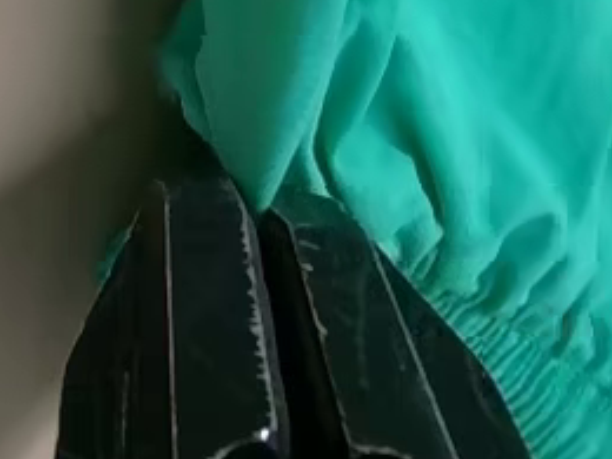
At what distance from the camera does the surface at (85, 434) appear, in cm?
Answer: 6.4 cm.
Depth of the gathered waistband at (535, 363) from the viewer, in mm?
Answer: 133 mm.
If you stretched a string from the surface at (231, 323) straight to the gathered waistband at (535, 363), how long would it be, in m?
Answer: 0.074 m.
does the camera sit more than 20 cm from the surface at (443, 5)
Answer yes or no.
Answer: No.
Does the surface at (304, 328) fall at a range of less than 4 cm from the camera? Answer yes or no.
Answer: No.
